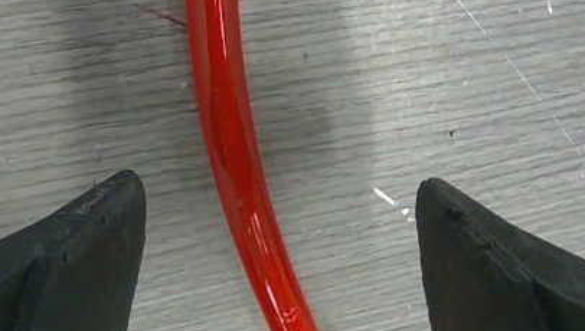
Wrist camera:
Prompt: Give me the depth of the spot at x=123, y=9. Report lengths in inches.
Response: 5.9 in

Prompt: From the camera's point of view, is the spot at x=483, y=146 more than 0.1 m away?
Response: yes

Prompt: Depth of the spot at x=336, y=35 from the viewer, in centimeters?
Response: 16.5 cm

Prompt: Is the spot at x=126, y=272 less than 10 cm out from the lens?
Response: no

